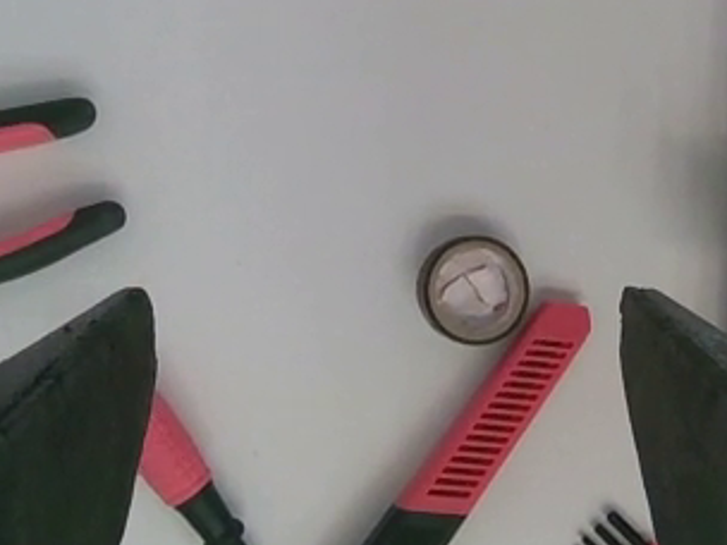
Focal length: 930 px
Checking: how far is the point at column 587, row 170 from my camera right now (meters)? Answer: 0.376
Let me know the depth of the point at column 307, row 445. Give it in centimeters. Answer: 36.2
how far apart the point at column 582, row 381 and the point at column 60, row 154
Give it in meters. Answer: 0.221
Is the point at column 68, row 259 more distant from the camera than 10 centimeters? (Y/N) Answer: Y
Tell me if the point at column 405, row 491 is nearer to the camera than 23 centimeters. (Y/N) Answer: N
